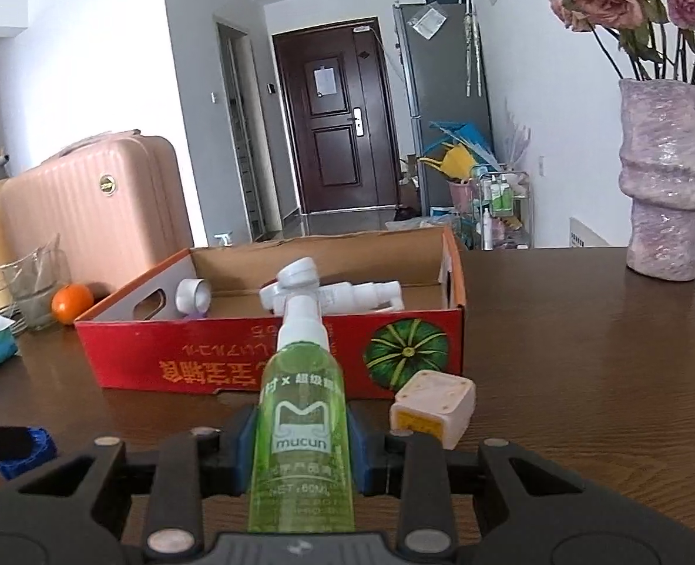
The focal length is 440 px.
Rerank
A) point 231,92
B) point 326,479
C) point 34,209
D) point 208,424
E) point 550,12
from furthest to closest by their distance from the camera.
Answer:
point 231,92 → point 550,12 → point 34,209 → point 208,424 → point 326,479

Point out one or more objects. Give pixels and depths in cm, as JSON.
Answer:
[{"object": "red cardboard box", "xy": [241, 361], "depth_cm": 31.7}, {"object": "green spray bottle", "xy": [300, 432], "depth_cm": 11.9}]

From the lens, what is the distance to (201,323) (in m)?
0.31

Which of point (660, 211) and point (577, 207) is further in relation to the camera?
point (577, 207)

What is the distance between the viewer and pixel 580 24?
44.5cm

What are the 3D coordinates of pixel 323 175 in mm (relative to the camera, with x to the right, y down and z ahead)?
(-259, -1215, 4872)

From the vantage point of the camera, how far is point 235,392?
1.111 feet

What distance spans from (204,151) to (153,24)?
102.8cm

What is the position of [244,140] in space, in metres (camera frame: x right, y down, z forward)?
(-0.902, -1.286, 3.709)

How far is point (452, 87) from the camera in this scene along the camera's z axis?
2.76m

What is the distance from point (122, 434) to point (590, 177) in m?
1.37

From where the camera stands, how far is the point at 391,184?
4778 millimetres

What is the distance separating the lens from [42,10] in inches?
93.12

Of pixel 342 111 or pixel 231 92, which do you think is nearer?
pixel 231 92

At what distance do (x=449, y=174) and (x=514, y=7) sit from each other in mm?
1238

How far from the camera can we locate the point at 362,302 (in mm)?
328

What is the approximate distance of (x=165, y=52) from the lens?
95.90 inches

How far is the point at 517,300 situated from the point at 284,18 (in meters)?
4.87
